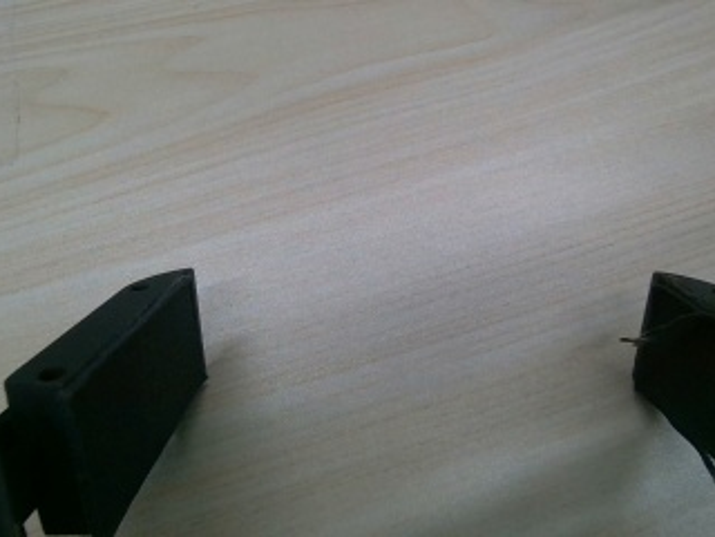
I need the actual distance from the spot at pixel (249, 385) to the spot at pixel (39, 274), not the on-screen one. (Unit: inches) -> Around 2.3 in
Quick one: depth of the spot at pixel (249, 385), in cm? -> Around 10.3 cm
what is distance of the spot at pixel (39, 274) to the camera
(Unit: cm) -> Around 11.7 cm
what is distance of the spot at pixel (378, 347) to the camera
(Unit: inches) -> Around 4.2 in
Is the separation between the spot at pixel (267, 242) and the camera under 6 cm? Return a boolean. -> False
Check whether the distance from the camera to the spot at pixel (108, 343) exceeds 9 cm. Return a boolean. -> False
